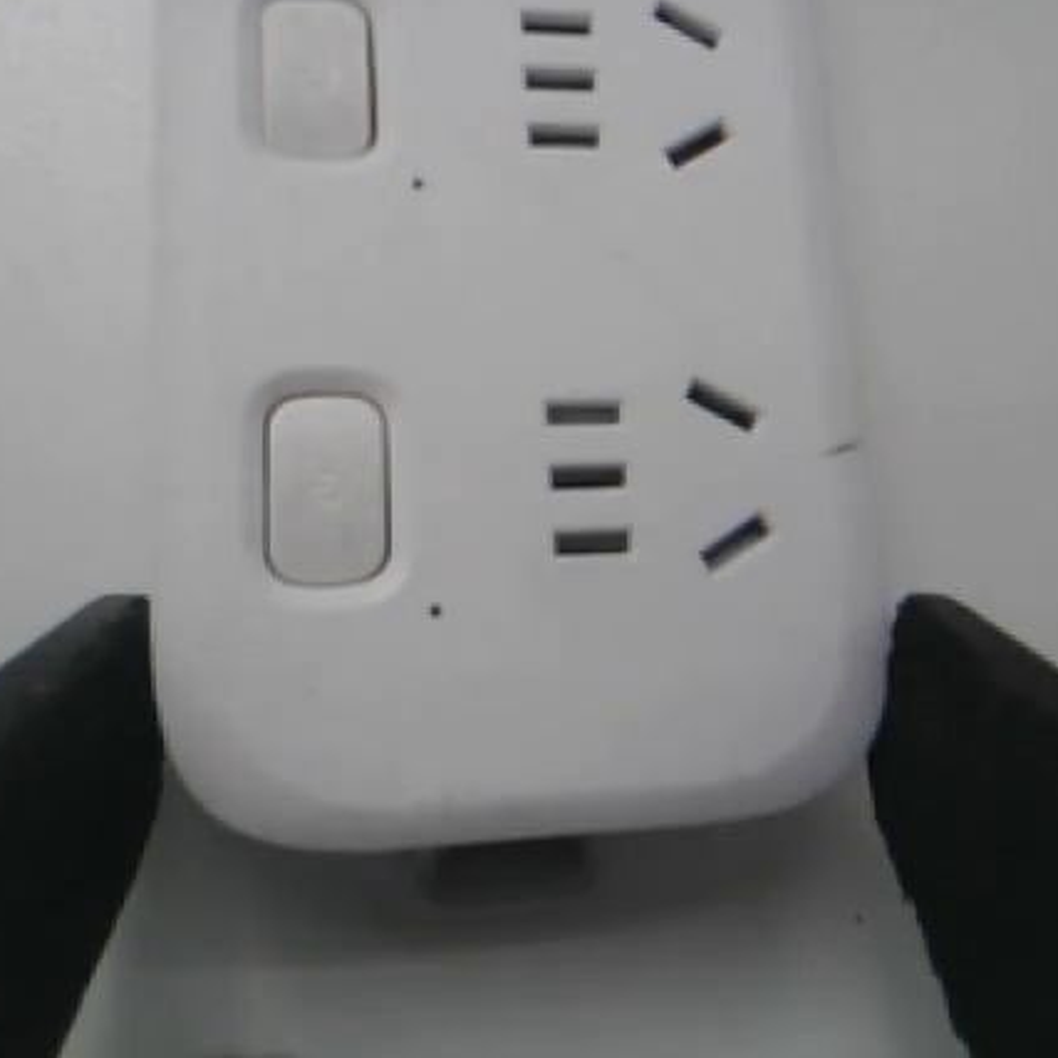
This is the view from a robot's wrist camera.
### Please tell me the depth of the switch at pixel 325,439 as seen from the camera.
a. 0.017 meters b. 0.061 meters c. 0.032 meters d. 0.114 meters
d. 0.114 meters

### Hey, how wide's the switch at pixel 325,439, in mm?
11 millimeters

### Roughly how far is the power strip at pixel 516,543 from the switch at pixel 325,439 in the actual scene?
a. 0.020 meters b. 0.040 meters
a. 0.020 meters

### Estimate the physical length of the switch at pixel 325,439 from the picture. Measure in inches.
0.7 inches

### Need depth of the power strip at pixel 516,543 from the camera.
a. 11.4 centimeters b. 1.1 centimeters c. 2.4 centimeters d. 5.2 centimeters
a. 11.4 centimeters

